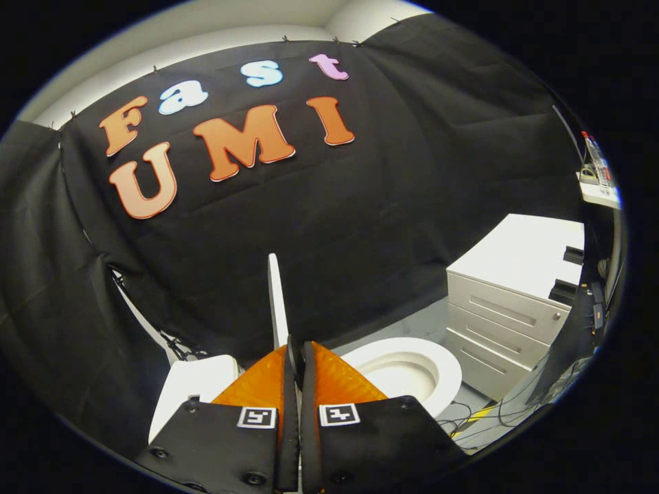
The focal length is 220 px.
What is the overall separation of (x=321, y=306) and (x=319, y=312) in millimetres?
47

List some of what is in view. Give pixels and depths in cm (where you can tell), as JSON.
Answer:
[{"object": "seat", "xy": [443, 367], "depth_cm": 44.3}, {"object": "lid", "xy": [276, 302]}]

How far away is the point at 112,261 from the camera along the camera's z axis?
2.244 feet

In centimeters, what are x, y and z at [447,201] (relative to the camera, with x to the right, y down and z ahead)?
(74.2, -32.5, 123.5)

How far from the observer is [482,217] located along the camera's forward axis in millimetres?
1096

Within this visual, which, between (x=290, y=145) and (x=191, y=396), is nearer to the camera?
(x=191, y=396)

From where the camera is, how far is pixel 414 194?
1.154 meters

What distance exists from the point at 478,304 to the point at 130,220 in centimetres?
139.6

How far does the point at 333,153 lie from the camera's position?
3.138ft

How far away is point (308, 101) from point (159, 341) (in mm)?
1666

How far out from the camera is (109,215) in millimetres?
666

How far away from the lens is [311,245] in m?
1.030

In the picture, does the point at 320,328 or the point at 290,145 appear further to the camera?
the point at 320,328

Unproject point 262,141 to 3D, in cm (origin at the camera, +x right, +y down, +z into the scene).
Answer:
(-26.9, -52.4, 83.7)

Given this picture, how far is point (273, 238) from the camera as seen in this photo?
0.965 m

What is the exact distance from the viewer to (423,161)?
1122mm

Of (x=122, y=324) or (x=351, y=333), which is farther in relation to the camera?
(x=351, y=333)

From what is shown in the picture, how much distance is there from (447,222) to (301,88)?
119.8cm
